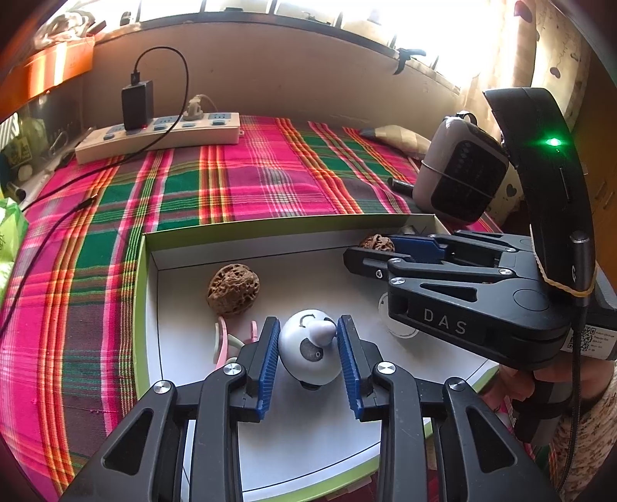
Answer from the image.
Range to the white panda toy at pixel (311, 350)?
It's roughly 4.2 inches from the lens.
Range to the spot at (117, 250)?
It's roughly 5.5 inches from the lens.
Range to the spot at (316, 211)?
It's roughly 8.7 inches from the lens.
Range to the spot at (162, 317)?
It's roughly 4.7 inches from the lens.
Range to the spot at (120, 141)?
It's roughly 8.2 inches from the lens.
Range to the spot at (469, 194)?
It's roughly 9.3 inches from the lens.
